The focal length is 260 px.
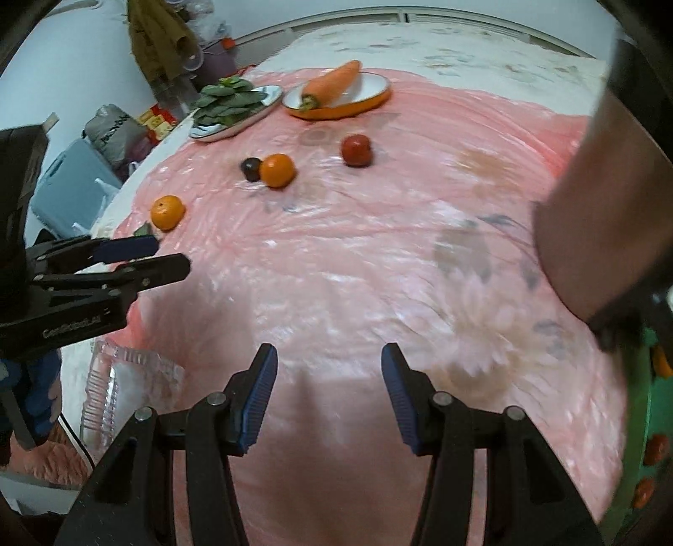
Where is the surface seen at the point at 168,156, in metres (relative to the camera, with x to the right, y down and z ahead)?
(-0.328, -0.257, 0.407)

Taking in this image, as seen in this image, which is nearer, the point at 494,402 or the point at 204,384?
the point at 494,402

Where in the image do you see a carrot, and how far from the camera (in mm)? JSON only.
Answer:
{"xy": [336, 95], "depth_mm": 304}

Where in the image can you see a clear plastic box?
[122, 386]

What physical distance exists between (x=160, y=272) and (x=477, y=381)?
0.207 m

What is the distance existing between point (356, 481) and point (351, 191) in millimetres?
227

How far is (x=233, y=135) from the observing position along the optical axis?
0.348 metres

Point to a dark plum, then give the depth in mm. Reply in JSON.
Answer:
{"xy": [251, 169], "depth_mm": 263}

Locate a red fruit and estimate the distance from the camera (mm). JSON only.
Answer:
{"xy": [356, 151], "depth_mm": 229}

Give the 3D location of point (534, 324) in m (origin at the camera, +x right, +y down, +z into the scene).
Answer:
(0.148, 0.031, 0.141)

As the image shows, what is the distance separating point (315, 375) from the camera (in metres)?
0.156

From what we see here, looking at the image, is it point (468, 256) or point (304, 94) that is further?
point (304, 94)

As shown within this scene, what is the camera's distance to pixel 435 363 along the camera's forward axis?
14.5 cm

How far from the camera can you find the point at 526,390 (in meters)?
0.121

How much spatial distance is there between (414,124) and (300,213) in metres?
0.185

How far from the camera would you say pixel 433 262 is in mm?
177

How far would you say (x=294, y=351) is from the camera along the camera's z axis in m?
0.167

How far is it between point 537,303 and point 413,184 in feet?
0.491

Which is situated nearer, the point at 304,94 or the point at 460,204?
the point at 460,204

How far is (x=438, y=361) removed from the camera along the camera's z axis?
144 millimetres

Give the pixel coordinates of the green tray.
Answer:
(645,402)

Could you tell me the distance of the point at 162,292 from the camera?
229 mm
